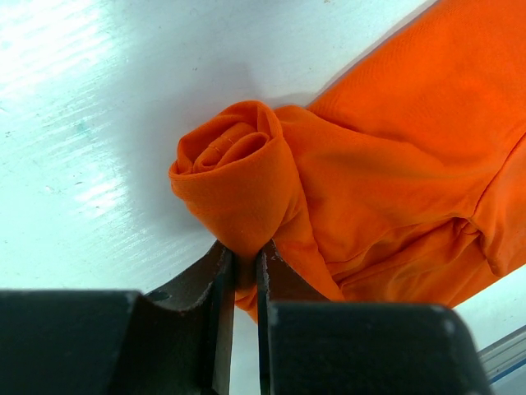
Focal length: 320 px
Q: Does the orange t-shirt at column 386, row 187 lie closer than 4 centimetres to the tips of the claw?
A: No
